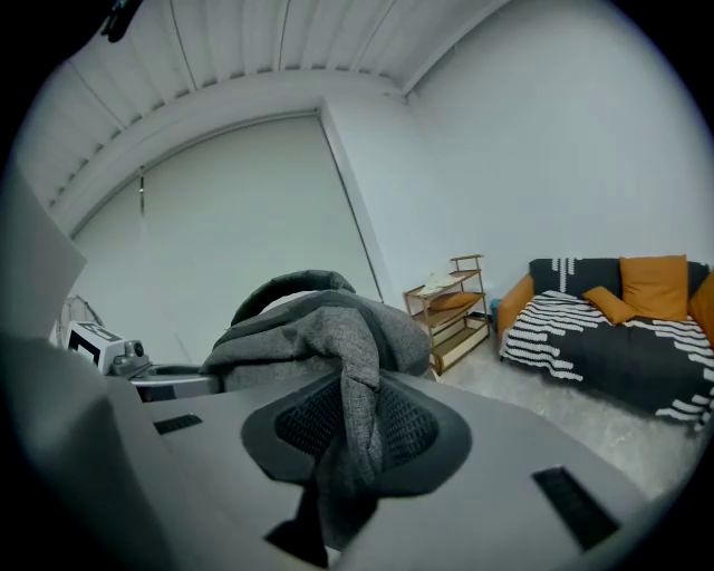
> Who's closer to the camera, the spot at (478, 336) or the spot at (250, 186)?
the spot at (250, 186)
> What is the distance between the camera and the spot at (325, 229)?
1.50 m
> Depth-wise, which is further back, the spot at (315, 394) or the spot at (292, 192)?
the spot at (292, 192)
